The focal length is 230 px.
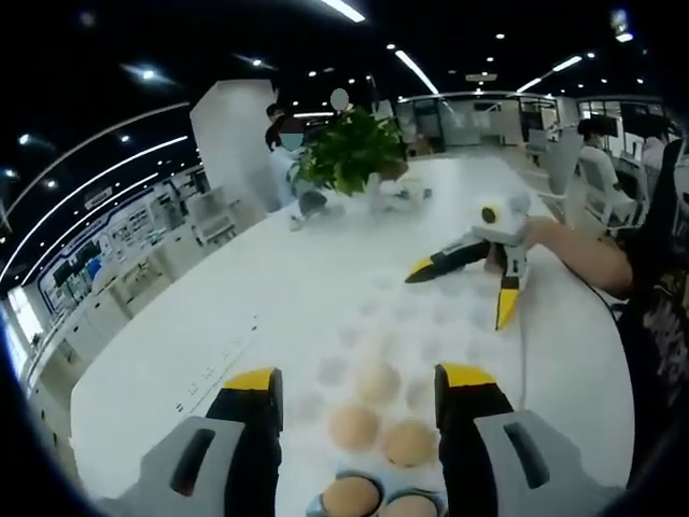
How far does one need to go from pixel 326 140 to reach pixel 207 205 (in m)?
2.41

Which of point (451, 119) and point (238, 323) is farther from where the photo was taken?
point (451, 119)

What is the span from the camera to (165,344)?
1.197 feet

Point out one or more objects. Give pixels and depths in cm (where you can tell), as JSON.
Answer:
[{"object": "brown eggs", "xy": [408, 443], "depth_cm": 12.8}, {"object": "blue egg tray", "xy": [314, 508]}]

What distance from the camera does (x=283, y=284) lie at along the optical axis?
18.55 inches

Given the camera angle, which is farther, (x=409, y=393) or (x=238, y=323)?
(x=238, y=323)

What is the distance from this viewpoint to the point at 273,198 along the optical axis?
1569mm

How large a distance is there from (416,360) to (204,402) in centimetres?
30.2

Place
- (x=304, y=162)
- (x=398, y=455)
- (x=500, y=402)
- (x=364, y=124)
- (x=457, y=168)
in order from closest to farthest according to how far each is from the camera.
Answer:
(x=500, y=402)
(x=398, y=455)
(x=364, y=124)
(x=304, y=162)
(x=457, y=168)

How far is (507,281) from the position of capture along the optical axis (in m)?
0.21

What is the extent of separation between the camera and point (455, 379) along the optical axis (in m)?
0.09

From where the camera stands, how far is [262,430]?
0.06 meters

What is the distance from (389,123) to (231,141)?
273.4 cm

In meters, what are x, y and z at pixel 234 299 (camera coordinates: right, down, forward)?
(-0.272, 0.085, 0.467)

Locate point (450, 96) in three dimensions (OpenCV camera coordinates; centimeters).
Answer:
(243.0, -415.2, 418.5)

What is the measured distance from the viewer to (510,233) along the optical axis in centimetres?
23.7

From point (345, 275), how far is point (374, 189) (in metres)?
0.35

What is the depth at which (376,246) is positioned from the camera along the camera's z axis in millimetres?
521
